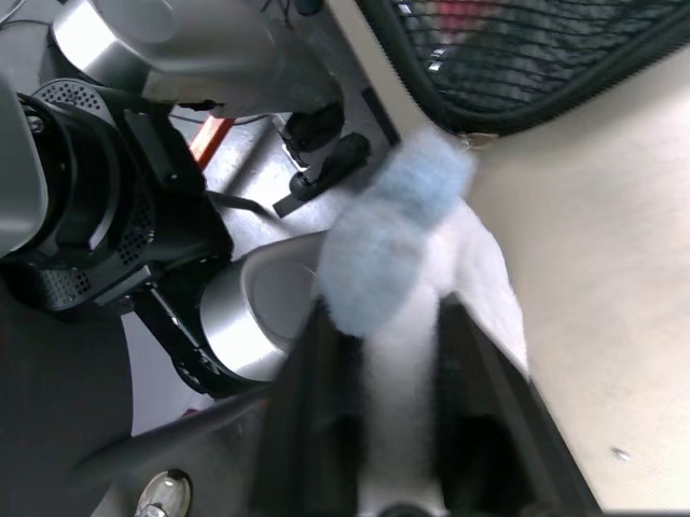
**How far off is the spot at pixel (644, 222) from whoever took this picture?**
The range from the camera to the spot at pixel (644, 222) is 21 cm.

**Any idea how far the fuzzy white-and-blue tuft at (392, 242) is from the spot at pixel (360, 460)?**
Measured point to point, the fuzzy white-and-blue tuft at (392, 242) and the spot at pixel (360, 460) are 4 cm apart.

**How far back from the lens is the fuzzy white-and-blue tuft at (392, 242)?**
Relative to the camera, the fuzzy white-and-blue tuft at (392, 242) sits at a depth of 8 cm.

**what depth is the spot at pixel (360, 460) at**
The z-distance from the camera to the spot at pixel (360, 460) is 7 cm.

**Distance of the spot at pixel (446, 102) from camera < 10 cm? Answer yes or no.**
No.

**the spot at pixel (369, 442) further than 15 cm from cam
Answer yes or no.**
No.

